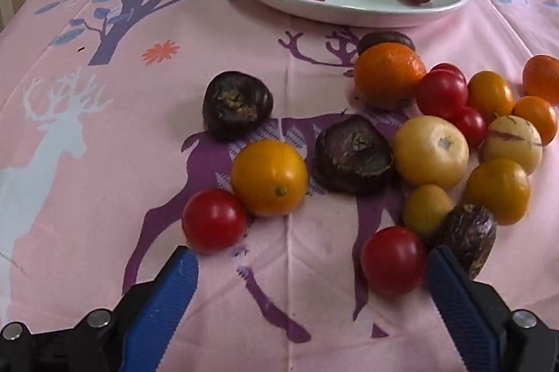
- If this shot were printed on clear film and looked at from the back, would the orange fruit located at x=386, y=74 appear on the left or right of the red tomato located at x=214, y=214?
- left
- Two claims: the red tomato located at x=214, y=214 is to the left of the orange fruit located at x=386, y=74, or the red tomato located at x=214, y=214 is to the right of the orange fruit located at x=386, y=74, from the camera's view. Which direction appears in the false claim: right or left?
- right
